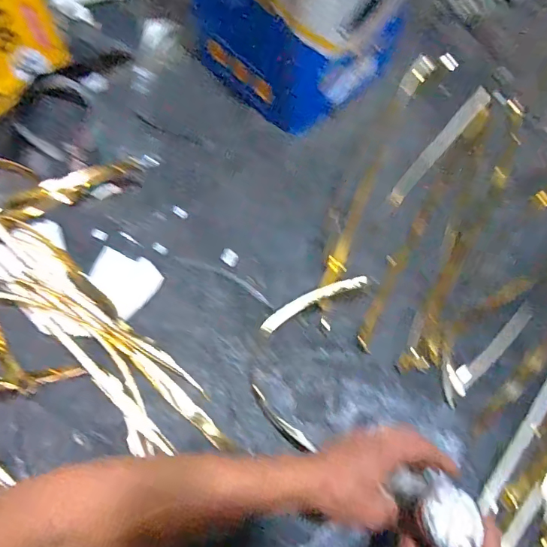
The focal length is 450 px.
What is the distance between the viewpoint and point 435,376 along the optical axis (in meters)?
0.58

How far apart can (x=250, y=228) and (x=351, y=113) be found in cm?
23.8

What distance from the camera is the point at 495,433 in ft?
1.80

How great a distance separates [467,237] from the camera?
64.3 cm

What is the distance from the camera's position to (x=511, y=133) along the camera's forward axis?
2.227 feet

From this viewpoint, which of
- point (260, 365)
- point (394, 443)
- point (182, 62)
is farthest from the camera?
point (182, 62)

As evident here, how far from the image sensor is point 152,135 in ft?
2.23

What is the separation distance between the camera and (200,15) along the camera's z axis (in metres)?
0.66

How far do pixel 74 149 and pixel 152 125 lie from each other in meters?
0.12

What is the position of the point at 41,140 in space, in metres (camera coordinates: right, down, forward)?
(-0.333, -0.192, 0.651)

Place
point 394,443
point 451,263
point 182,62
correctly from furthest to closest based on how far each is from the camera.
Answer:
point 182,62 > point 451,263 > point 394,443

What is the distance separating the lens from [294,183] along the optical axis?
0.67 metres

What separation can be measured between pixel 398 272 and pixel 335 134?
23.3 centimetres

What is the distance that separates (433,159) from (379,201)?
4.38 inches

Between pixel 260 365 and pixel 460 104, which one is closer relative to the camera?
pixel 260 365

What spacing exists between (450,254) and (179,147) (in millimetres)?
424

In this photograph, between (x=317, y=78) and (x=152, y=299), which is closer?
(x=152, y=299)

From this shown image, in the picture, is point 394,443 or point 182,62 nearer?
point 394,443

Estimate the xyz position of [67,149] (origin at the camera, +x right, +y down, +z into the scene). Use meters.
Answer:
(-0.300, -0.182, 0.662)

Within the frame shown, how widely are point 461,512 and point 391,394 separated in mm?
196

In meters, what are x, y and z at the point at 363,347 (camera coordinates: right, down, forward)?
(0.117, 0.096, 0.588)

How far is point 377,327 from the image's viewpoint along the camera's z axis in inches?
23.47

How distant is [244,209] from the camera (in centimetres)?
66.2
